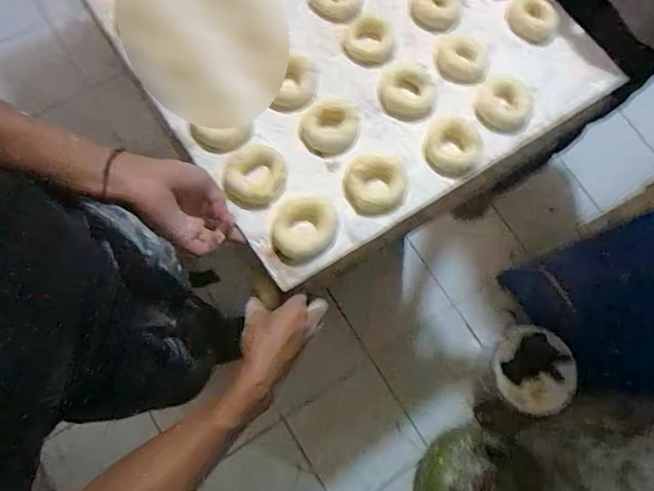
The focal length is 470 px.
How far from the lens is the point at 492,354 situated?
1.32m

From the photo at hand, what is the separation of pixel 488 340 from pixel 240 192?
1052 millimetres

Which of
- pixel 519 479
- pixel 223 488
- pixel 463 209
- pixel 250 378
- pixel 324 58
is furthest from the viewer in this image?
pixel 463 209

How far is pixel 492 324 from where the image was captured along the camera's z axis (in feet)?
4.44

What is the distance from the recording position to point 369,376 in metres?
1.36

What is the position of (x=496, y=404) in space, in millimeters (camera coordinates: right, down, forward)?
(459, 429, 1258)

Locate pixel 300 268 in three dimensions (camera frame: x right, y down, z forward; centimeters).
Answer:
(-2.9, 2.5, 50.1)

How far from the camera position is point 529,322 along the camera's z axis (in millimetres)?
1298

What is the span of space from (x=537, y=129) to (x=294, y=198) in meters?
0.34

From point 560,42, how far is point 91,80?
1410 mm

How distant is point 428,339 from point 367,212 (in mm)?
973

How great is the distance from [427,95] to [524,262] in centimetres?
91.8

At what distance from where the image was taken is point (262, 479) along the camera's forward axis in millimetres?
1324

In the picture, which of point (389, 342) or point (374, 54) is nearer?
point (374, 54)

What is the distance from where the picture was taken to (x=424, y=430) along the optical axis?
1320mm

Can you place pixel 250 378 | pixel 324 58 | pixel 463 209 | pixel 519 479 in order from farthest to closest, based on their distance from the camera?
1. pixel 463 209
2. pixel 519 479
3. pixel 324 58
4. pixel 250 378

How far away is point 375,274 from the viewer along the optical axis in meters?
1.49

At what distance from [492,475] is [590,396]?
30.8 cm

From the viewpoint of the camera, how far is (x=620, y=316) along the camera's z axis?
1163mm

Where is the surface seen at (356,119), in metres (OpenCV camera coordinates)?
(0.036, -0.153, 0.567)

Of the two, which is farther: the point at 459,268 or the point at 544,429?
the point at 459,268

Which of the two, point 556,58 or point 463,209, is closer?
point 556,58

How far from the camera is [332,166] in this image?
555 mm
